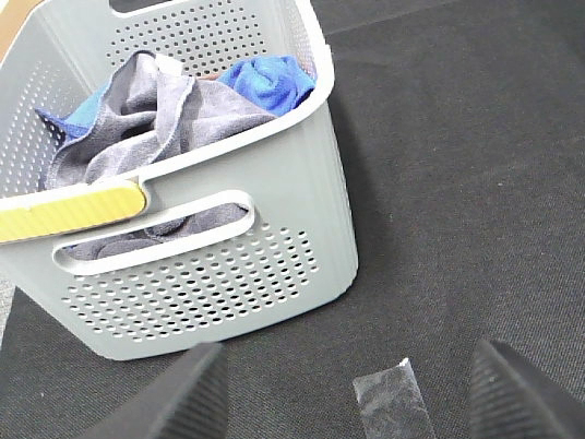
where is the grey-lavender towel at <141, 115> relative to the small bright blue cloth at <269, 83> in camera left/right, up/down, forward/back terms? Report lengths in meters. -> 0.103 m left / 0.040 m down / 0.044 m back.
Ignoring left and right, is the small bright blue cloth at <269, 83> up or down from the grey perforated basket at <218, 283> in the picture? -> Up.
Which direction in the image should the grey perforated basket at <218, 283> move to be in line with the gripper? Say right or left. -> Right.
